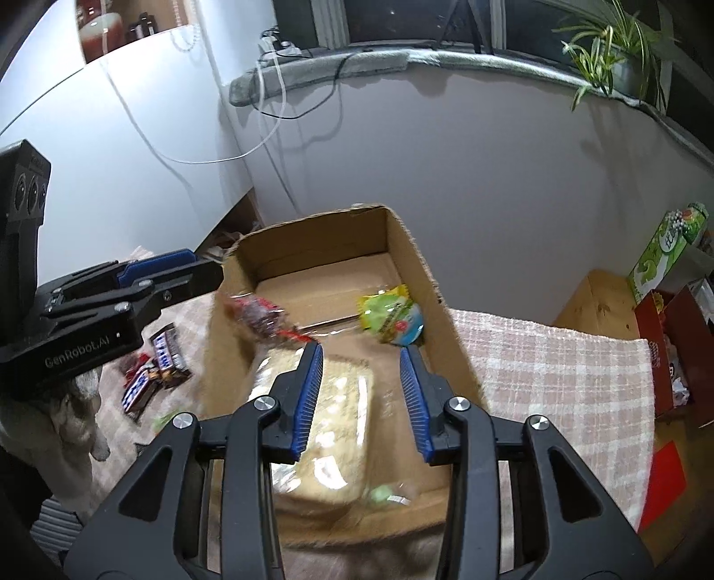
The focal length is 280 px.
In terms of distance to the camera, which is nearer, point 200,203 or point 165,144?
point 165,144

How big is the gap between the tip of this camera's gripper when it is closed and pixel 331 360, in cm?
6.2

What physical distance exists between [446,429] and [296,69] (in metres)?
0.606

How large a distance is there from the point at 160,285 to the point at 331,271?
19.5 centimetres

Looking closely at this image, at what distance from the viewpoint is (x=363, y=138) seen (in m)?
0.514

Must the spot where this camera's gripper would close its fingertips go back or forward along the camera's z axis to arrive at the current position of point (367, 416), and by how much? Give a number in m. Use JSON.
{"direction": "forward", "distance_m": 0.024}

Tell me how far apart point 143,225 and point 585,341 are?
70.9 centimetres

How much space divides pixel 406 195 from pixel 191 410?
561mm

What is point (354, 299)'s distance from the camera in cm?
26.2

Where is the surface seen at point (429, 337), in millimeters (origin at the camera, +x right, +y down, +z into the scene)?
(56, 43, 207)

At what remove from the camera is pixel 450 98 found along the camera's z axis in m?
0.391

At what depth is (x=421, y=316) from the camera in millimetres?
219

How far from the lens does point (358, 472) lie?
12.5cm

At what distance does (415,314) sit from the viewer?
21.9 centimetres

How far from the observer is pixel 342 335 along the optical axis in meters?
0.239

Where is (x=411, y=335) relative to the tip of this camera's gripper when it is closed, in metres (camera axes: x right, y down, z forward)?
(0.041, 0.007, 0.087)

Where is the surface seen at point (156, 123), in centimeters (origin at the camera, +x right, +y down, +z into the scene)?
(-40.7, -31.8, 37.0)

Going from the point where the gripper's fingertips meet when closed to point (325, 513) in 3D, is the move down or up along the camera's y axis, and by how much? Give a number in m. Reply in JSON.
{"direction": "down", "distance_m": 0.092}

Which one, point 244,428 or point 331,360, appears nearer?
point 244,428

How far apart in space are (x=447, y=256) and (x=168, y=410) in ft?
2.159

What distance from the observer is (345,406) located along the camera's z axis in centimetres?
15.2

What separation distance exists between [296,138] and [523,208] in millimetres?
527

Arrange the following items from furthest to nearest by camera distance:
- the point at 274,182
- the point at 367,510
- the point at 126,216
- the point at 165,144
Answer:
the point at 274,182 → the point at 165,144 → the point at 126,216 → the point at 367,510

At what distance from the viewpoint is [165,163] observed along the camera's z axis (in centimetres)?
42.9

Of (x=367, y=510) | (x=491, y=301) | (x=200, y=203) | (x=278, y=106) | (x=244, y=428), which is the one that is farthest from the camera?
(x=491, y=301)

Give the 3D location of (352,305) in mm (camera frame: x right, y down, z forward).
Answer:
(-6, 22, 256)

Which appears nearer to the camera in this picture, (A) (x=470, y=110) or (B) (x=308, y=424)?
(B) (x=308, y=424)
